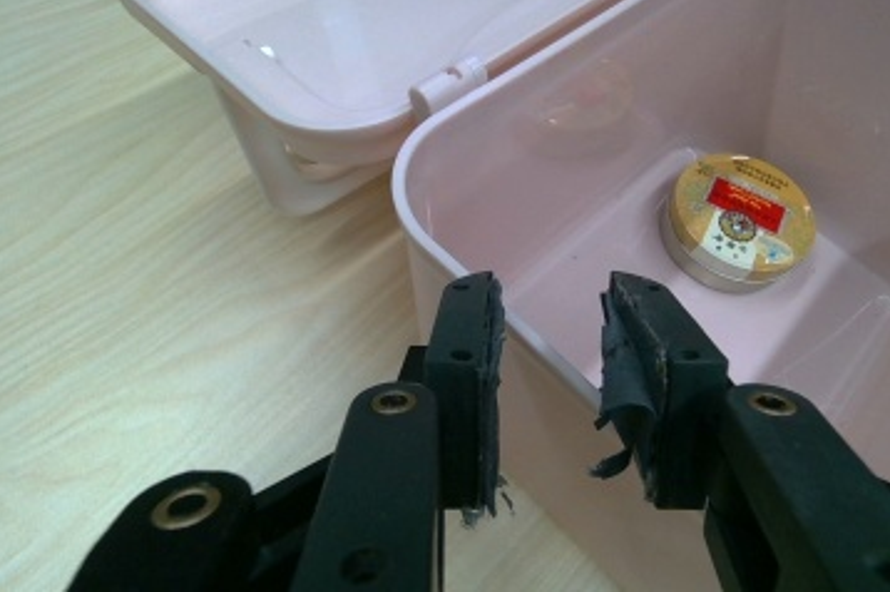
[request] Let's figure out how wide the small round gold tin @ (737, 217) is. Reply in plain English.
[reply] The small round gold tin @ (737, 217) measures 6.8 cm across.
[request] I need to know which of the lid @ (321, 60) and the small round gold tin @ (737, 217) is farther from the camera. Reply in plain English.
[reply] When the lid @ (321, 60) and the small round gold tin @ (737, 217) are compared by camera distance, the farther is the small round gold tin.
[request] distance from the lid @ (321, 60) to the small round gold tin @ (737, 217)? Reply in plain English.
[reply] The Euclidean distance from the lid @ (321, 60) to the small round gold tin @ (737, 217) measures 19.2 cm.
